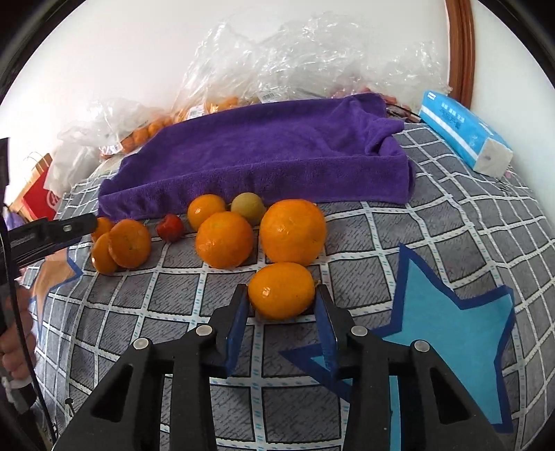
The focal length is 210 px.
Is a small leftward camera yaw a good way to centre the checked cover at [194, 291]? yes
Someone sees this photo reflected in a mirror. Which half, left or right, should they look at to find the part of the checked cover at [194, 291]? right
